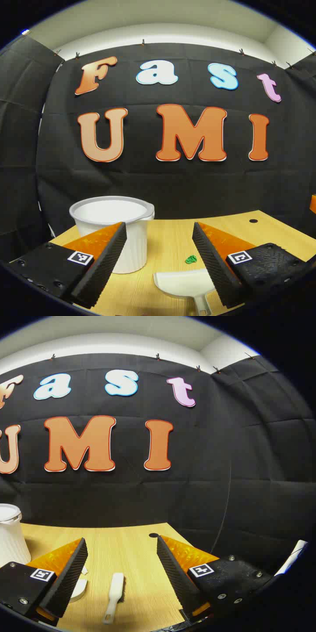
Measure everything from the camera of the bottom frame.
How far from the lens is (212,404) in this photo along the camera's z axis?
0.889m

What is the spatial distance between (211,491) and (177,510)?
26.6cm

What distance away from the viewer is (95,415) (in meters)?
0.566

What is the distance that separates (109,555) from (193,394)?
116.6 cm

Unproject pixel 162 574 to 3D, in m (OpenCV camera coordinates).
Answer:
(0.049, 0.385, 0.369)

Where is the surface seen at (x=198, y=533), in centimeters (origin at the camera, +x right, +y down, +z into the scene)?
(31.3, 44.9, 87.3)

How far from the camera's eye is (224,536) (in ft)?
2.899

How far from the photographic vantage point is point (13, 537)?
0.193 meters

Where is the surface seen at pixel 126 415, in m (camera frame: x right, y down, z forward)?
(-0.139, -0.336, 0.640)

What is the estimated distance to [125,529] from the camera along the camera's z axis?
2.296ft

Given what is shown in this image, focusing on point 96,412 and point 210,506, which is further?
point 210,506

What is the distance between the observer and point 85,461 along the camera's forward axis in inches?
22.51

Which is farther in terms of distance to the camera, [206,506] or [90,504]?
[206,506]

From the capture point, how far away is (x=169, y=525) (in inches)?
31.60

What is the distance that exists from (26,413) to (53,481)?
43.7cm

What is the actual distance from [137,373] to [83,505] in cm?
93.1

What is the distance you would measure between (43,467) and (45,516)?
0.991ft

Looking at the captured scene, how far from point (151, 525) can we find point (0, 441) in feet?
3.321

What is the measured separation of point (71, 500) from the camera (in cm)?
57.6

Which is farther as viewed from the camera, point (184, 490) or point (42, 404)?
point (184, 490)

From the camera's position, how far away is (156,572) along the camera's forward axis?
38.0cm
